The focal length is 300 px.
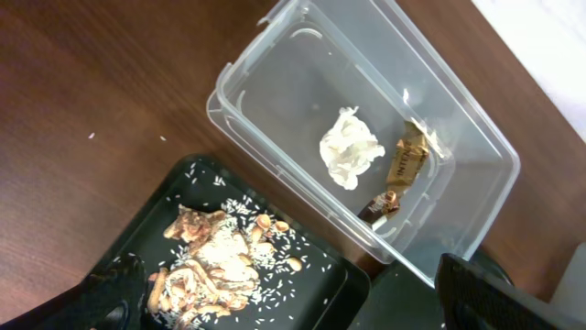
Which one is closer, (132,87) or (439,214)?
(132,87)

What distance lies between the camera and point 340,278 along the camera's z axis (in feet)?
1.280

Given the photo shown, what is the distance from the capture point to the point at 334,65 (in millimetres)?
378

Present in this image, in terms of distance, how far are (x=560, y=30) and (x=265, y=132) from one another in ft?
1.434

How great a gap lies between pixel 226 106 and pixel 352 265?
26.2 centimetres

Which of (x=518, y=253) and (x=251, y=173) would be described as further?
(x=518, y=253)

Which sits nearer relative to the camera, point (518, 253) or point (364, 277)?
point (364, 277)

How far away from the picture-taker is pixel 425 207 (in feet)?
1.391

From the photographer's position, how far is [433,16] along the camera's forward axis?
17.12 inches

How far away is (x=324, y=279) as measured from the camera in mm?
383

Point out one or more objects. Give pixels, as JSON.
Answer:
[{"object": "clear tub", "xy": [302, 82]}]

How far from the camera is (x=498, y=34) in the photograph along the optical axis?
474 mm

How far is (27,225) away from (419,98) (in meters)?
0.450

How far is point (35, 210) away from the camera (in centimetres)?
28.3

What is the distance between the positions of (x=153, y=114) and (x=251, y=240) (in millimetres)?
177

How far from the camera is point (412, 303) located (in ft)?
1.411

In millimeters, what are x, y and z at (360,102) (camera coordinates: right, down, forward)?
(88, -83, 392)

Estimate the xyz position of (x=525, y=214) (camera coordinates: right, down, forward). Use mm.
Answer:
(399, 85, 507)
